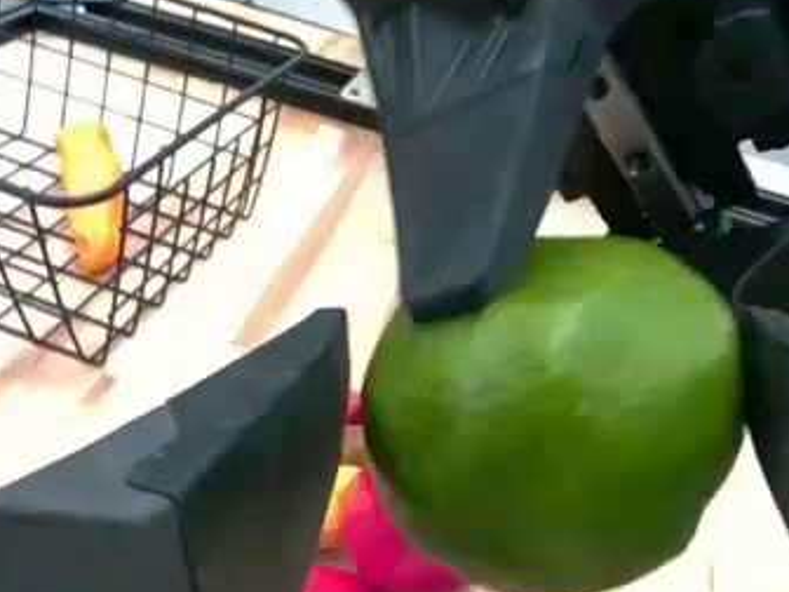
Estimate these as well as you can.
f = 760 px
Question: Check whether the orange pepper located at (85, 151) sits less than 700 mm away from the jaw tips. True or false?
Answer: true

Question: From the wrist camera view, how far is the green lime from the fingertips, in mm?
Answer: about 29 mm

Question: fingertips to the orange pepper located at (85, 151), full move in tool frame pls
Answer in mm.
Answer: left by 256 mm; down by 74 mm; forward by 360 mm

